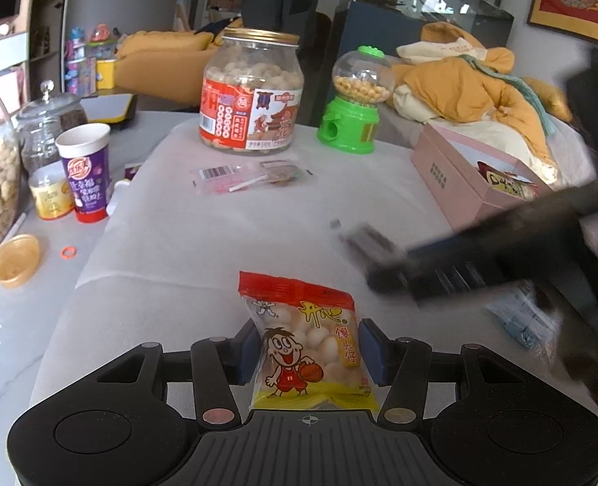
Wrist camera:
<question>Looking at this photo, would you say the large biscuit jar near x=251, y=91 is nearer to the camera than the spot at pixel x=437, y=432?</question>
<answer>no</answer>
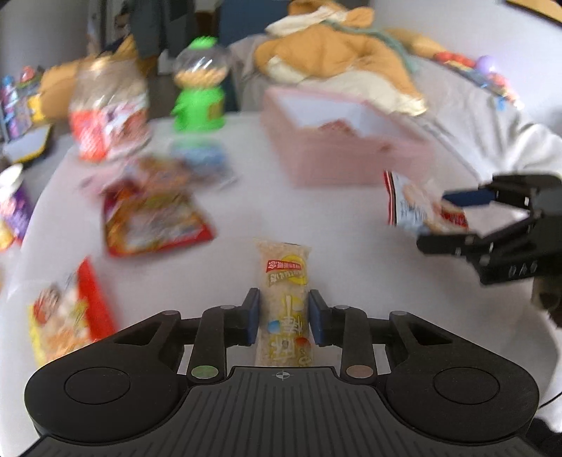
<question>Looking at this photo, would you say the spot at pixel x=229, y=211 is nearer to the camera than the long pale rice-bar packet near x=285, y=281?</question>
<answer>no</answer>
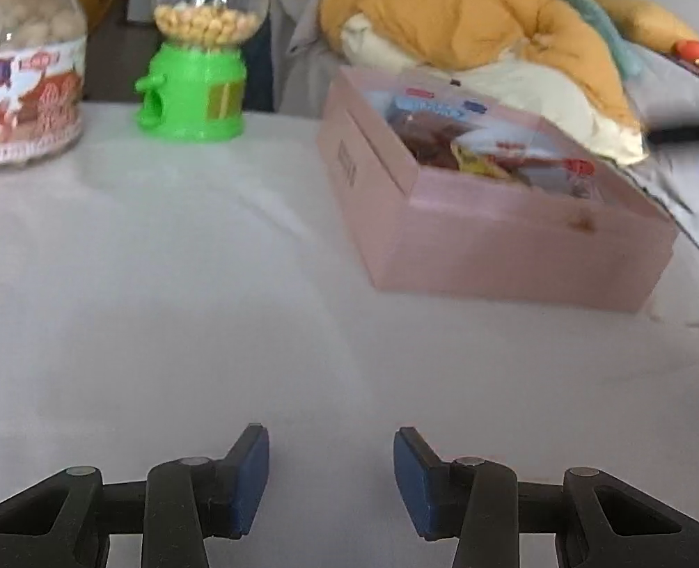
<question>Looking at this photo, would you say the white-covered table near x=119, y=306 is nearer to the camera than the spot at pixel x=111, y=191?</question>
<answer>yes</answer>
